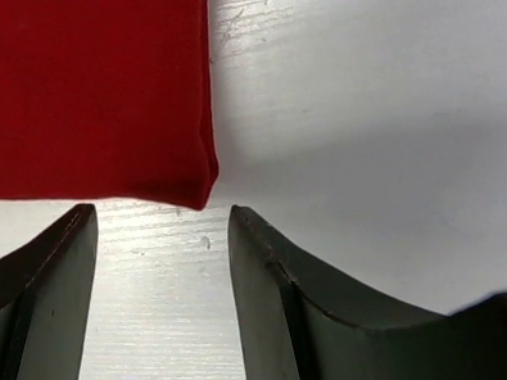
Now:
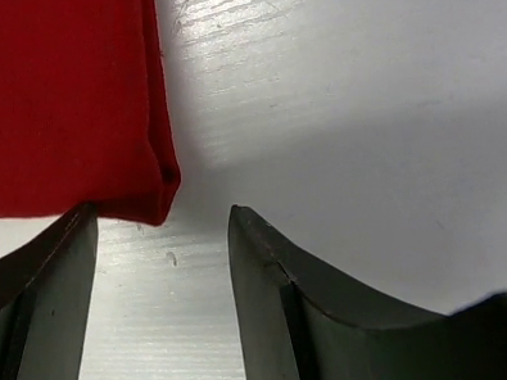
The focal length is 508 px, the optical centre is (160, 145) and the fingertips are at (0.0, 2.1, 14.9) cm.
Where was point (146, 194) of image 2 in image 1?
[193, 182]
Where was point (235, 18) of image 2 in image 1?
[278, 34]
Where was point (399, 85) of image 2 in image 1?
[417, 98]
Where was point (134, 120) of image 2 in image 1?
[185, 117]
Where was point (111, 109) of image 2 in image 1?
[164, 107]
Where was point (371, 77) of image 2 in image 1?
[393, 91]
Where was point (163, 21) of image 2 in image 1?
[214, 33]
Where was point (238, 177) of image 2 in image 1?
[271, 172]
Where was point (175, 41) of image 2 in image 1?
[223, 51]
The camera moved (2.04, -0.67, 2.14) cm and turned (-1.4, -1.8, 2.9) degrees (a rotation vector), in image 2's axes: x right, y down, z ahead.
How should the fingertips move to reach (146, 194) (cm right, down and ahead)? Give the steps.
In image 1: (193, 182)
Lens distortion: small
Corrected for the turn = (193, 182) rotated by (1.4, 1.8, -2.9) degrees = (211, 168)
Shift in x = 211 - 146 = 65 px
Pixels from centre = 211 - 160 = 51 px
Depth = (focal length * move right - pixels from centre * move ahead) / shift = (508 * 2.04 - 51 * 2.14) / 65 = (1036.32 - 109.14) / 65 = 927.18 / 65 = 14.3 cm
Right of the camera = (x - centre x) * depth / focal length = (146 - 160) * 14.3 / 508 = -0.4 cm
Down from the camera = (y - centre y) * depth / focal length = (194 - 145) * 14.3 / 508 = 1.4 cm
From the fingertips = (right, down, depth) - fingertips = (-0.4, 1.4, 14.3) - (0.0, 2.1, 14.9) = (-0.4, -0.7, -0.6) cm
Between the fingers? yes
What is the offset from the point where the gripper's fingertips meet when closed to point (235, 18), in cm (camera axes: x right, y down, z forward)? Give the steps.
In image 1: (278, 34)
Lens distortion: small
Corrected for the turn = (278, 34) rotated by (1.4, 1.8, -2.9) degrees = (290, 14)
Shift in x = 290 - 235 = 55 px
Pixels from centre = 290 - 160 = 130 px
Depth = (focal length * move right - pixels from centre * move ahead) / shift = (508 * 2.04 - 130 * 2.14) / 55 = (1036.32 - 278.2) / 55 = 758.12 / 55 = 13.8 cm
Right of the camera = (x - centre x) * depth / focal length = (235 - 160) * 13.8 / 508 = 2.0 cm
Down from the camera = (y - centre y) * depth / focal length = (18 - 145) * 13.8 / 508 = -3.5 cm
From the fingertips = (right, down, depth) - fingertips = (2.0, -3.5, 13.8) - (0.0, 2.1, 14.9) = (2.0, -5.6, -1.1) cm
Between the fingers? no
